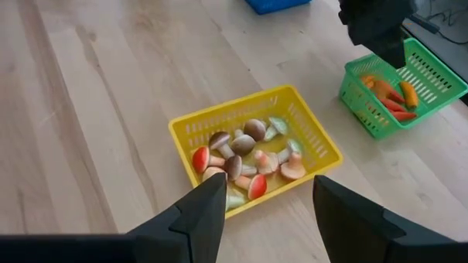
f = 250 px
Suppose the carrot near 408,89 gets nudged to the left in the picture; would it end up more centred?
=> yes
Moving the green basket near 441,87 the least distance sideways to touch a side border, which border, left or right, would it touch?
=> right
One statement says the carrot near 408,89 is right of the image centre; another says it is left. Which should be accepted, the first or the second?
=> the first
